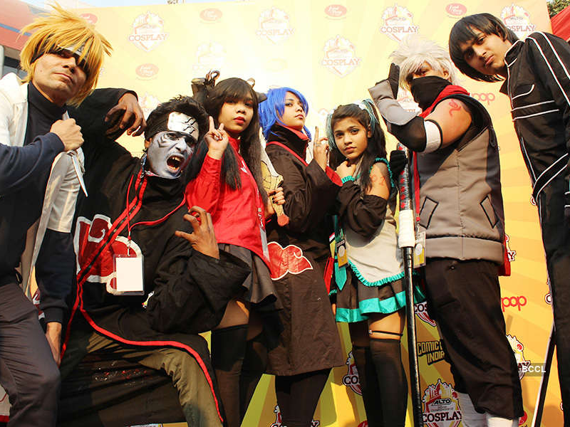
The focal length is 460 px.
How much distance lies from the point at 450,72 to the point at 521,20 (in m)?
1.86

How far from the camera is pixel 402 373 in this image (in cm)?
236

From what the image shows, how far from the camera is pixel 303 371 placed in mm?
2252

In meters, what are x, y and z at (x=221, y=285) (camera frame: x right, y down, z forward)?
(-0.26, 0.30, 1.91)

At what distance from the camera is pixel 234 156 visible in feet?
7.75

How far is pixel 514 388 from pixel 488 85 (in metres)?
2.73

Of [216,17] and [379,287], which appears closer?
[379,287]

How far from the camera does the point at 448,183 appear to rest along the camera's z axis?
217cm

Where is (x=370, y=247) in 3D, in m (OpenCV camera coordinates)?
(0.48, 0.19, 2.55)

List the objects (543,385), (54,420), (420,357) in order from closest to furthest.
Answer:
1. (54,420)
2. (543,385)
3. (420,357)

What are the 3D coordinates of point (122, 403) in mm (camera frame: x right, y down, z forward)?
(-689, 808, 1972)

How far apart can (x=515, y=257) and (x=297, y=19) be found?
262cm

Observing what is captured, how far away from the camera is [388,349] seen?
93.6 inches

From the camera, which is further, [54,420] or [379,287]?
[379,287]

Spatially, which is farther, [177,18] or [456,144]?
[177,18]

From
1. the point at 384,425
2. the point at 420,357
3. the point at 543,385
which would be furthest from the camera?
the point at 420,357

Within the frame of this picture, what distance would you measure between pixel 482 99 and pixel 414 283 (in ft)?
7.08

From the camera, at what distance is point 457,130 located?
2.16 meters

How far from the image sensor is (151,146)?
223 cm

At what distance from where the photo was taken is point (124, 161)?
7.66 ft

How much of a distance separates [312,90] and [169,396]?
8.84ft

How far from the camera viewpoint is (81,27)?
203cm

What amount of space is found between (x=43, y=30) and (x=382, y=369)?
2.23 metres
